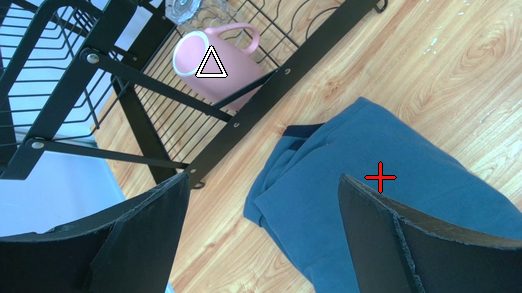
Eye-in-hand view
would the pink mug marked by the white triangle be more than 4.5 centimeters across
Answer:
yes
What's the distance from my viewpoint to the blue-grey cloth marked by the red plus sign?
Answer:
about 27.5 centimeters
